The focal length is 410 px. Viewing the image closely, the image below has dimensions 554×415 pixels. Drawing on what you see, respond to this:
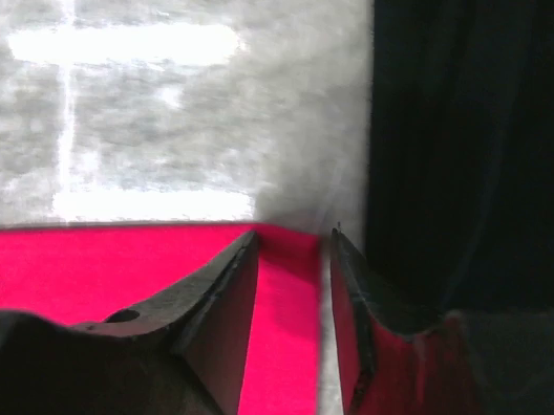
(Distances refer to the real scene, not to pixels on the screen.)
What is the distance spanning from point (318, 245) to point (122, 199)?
2.94 inches

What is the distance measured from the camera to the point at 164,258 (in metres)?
0.17

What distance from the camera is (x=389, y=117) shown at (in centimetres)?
12.2

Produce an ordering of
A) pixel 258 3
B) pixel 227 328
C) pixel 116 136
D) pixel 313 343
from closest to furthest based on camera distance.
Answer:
pixel 227 328 < pixel 258 3 < pixel 116 136 < pixel 313 343

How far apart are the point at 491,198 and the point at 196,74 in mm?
97

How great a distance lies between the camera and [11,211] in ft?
0.55

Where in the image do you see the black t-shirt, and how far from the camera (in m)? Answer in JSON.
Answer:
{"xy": [498, 119], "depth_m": 0.098}

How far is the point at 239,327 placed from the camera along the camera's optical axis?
0.382 ft

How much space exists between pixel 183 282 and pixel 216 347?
18 mm

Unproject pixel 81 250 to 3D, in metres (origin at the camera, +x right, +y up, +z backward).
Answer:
(-0.077, -0.017, -0.169)

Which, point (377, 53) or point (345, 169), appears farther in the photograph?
point (345, 169)

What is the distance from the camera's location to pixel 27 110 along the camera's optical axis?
0.482ft

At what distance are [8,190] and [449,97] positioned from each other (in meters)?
0.16

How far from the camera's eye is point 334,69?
126mm

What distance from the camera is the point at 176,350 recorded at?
0.07m

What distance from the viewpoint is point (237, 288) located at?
0.11 metres

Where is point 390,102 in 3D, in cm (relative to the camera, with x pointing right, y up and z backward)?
(3.4, 3.2, -12.0)

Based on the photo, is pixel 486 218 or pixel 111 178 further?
pixel 111 178
